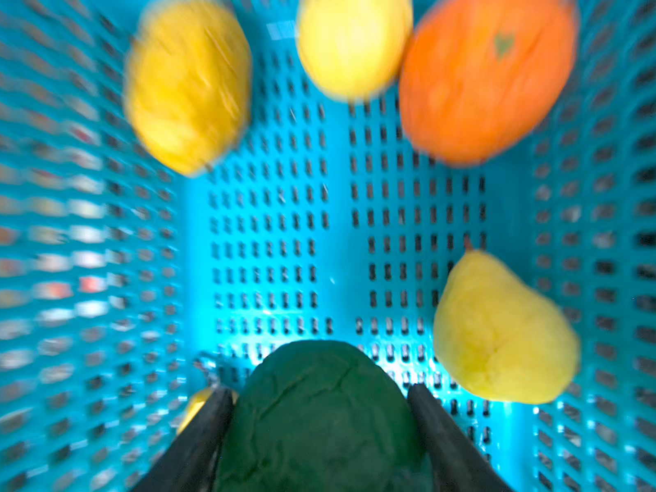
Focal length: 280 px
Depth to the spot at pixel (x=230, y=310), please. In m, please. Number only. -> 0.176
What distance separates the spot at pixel (x=595, y=339) from the camera in m? Number only. -> 0.117
Which is nearer in depth, the spot at pixel (x=125, y=337) or the spot at pixel (x=450, y=198)? -> spot at pixel (x=125, y=337)
From where the camera is, is the spot at pixel (x=94, y=413) the more distant one compared to the spot at pixel (x=148, y=205)? -> no
What distance is the spot at pixel (x=96, y=475) from the camera at in m? Number only. -> 0.123
